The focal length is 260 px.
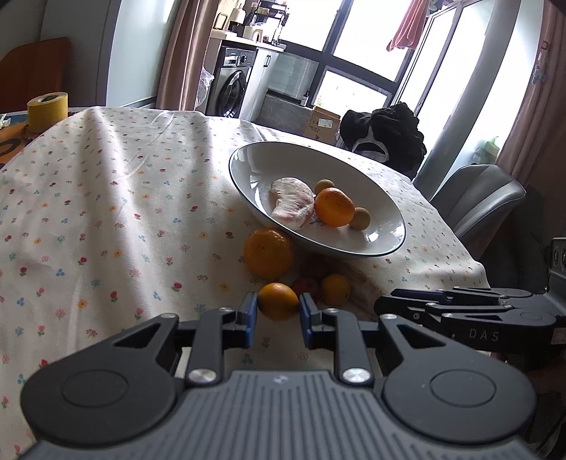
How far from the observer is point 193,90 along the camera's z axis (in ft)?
3.657

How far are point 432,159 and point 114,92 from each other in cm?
147.4

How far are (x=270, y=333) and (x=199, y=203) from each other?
0.144 m

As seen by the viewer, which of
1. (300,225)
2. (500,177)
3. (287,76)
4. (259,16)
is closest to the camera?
(300,225)

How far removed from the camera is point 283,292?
0.464 feet

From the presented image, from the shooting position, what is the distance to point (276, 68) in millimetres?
2434

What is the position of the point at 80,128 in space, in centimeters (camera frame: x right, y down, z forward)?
(-30.4, -16.4, 29.1)

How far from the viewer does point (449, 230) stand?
0.417 metres

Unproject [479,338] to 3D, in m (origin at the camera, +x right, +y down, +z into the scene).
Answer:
(0.115, 0.059, 0.109)

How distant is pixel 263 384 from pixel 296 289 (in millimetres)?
143

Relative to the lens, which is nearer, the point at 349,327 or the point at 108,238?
the point at 349,327

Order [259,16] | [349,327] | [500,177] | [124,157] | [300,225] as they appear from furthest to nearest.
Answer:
[259,16]
[500,177]
[124,157]
[300,225]
[349,327]

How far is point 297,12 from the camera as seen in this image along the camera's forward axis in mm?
2038

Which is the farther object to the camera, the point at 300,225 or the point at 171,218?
the point at 300,225

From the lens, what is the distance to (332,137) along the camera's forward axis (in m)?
2.331

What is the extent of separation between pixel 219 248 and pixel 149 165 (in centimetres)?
15.2

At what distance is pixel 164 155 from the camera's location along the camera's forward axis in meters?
0.303

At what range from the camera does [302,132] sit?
2.635 meters

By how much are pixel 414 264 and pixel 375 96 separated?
9.023 feet

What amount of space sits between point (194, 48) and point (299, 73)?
1865mm

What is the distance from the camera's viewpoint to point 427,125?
4.832 ft

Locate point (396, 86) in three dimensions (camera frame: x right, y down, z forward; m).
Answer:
(1.226, -1.559, 2.213)

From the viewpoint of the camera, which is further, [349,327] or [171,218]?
[171,218]
